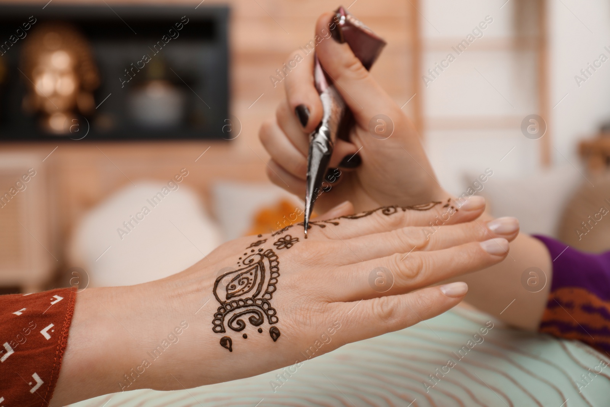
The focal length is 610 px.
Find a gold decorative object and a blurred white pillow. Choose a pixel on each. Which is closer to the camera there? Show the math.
Gold decorative object: at (58, 75), depth ≈ 167.9 cm
Blurred white pillow: at (143, 237), depth ≈ 143.8 cm
Comparison: 143.8 < 167.9
Closer to the camera: blurred white pillow
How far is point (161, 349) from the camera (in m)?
0.55
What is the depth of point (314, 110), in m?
0.67
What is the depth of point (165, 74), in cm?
178.5
